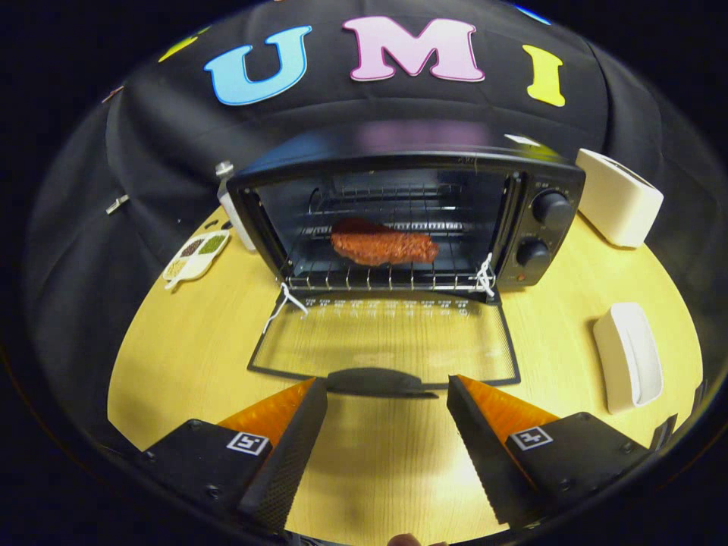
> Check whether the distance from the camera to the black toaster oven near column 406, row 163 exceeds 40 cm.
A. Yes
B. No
B
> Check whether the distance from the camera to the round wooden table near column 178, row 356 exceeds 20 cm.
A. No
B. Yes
B
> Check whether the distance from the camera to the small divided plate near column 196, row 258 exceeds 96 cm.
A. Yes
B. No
B
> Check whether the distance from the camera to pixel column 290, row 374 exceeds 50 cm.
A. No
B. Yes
A
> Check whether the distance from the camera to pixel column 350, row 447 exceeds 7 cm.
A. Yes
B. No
A
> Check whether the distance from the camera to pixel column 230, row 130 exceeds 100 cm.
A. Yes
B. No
B
